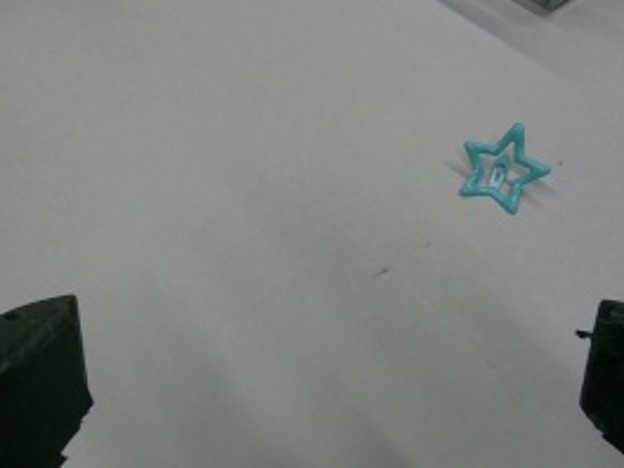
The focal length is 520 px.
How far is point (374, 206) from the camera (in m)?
0.179
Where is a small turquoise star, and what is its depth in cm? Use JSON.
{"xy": [535, 171], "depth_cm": 18.1}
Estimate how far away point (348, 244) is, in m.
0.173
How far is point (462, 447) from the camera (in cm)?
14.1
